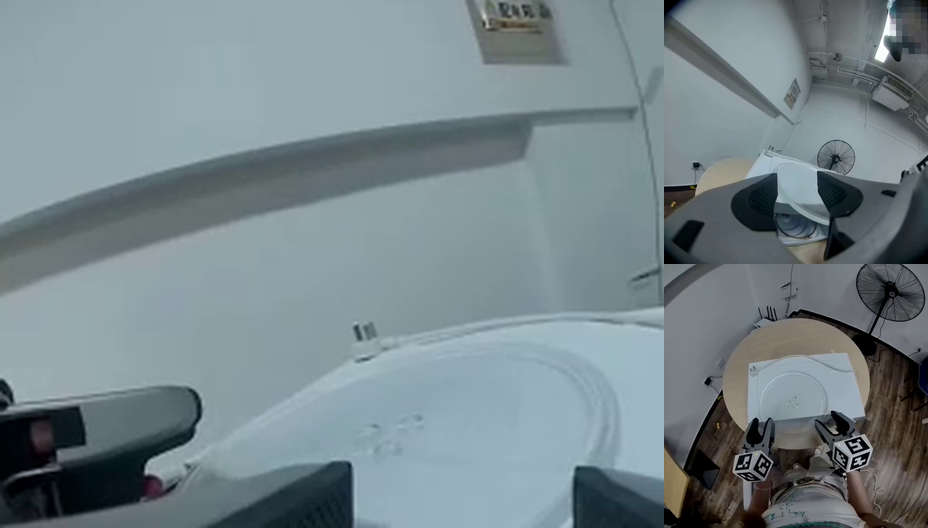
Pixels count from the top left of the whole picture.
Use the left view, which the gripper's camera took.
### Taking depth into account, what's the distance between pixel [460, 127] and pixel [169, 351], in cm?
~120.0 centimeters

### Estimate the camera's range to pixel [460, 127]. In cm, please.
~130.2 centimeters

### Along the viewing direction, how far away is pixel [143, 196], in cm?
~118.3 centimeters

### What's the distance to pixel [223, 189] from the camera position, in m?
~1.222 meters

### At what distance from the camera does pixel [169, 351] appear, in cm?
~117.9 centimeters

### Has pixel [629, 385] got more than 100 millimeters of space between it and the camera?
yes

